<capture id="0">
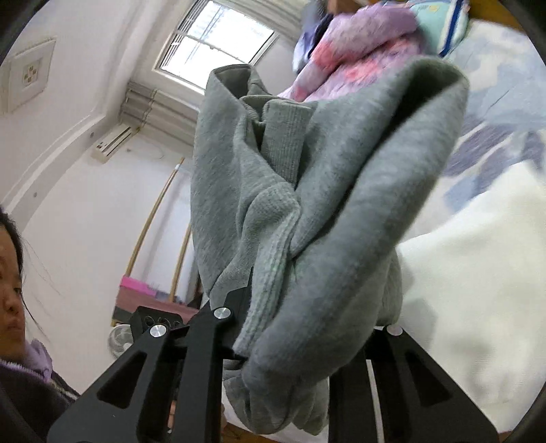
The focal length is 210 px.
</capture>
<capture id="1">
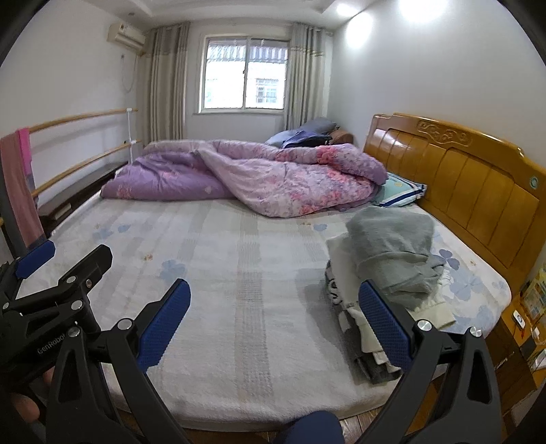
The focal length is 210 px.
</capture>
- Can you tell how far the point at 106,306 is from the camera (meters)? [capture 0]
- Approx. 1.38 metres.
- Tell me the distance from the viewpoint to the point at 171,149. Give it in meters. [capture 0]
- Approx. 3.05 metres.
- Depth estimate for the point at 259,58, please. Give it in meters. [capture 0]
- Approx. 2.18 metres.
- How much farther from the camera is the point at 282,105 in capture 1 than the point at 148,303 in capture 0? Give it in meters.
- 1.51 metres.
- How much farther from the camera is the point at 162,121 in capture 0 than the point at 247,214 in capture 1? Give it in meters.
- 1.75 metres.
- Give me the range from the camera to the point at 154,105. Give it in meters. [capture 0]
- Approx. 2.43 metres.
